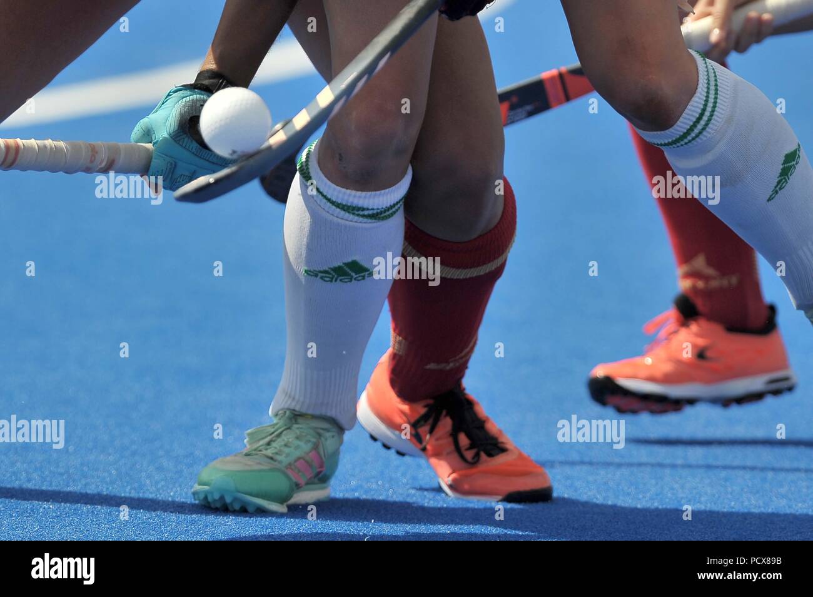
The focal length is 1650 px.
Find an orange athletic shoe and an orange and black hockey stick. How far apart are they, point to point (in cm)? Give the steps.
Orange athletic shoe: pixel (695, 366), depth ≈ 232.4 cm
Orange and black hockey stick: pixel (543, 92), depth ≈ 210.7 cm
Gap across the image ≈ 42.6 cm
Depth gap = 232.4 - 210.7 = 21.7 cm
Total distance = √(gap across the image² + depth gap²) = √(42.6² + 21.7²) = 47.8 cm
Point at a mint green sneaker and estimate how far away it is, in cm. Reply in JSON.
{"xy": [275, 466], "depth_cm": 179.6}
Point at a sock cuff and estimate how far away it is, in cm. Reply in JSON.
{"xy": [348, 196], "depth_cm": 167.2}
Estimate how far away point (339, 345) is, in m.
1.786
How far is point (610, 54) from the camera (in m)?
1.630
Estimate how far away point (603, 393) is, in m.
2.302
